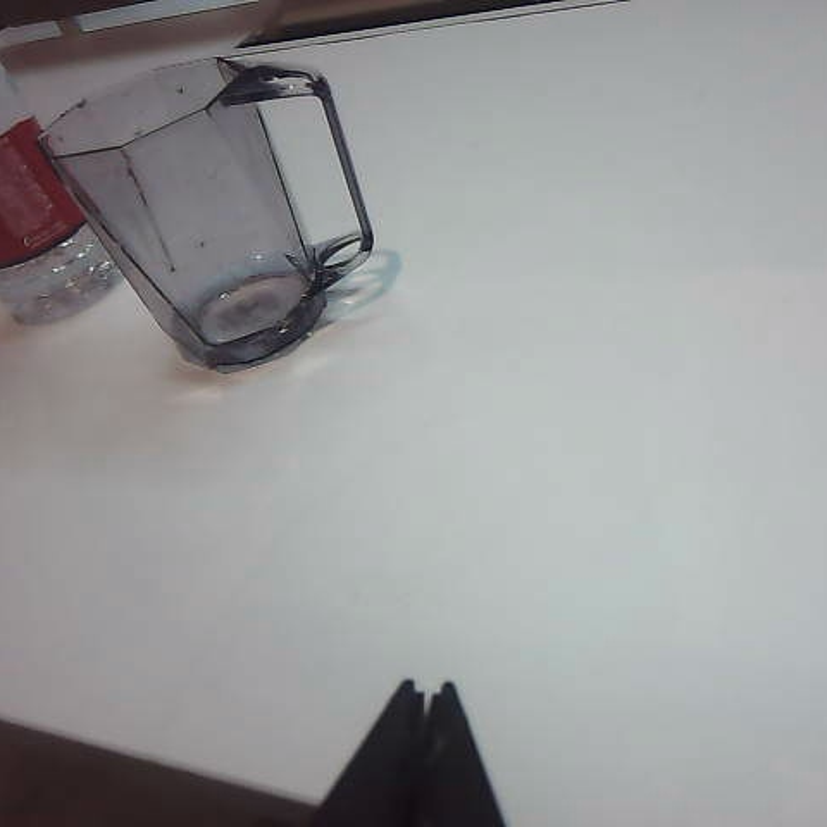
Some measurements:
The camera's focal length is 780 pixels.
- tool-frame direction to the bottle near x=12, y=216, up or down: Down
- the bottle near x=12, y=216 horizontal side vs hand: Left
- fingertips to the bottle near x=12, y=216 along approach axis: 294 millimeters
